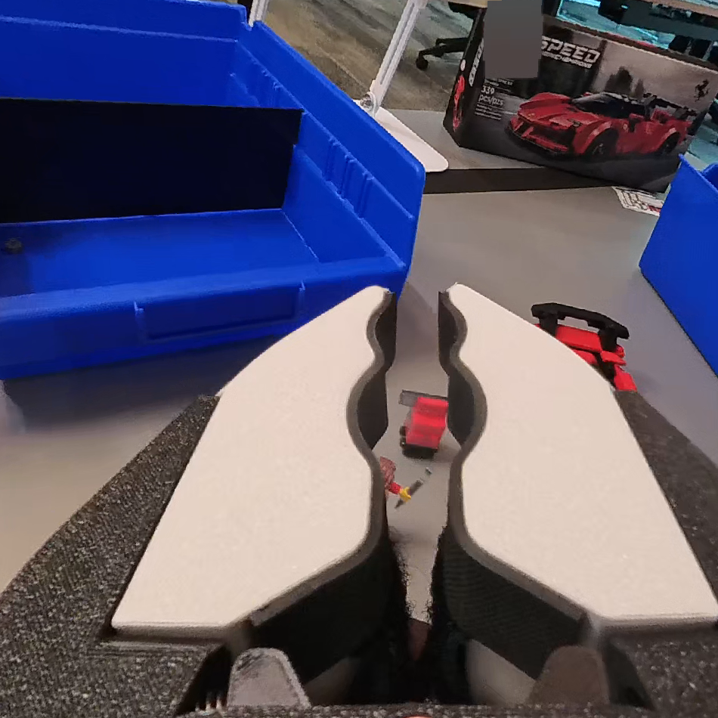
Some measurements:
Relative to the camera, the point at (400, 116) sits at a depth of 27.2 inches.
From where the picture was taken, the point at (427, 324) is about 15.6 inches away.
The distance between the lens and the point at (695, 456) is 3.1 inches.
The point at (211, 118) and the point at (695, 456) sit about 14.4 inches from each other.
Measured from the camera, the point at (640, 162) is 26.1 inches away.
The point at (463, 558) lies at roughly 2.8 inches from the camera.
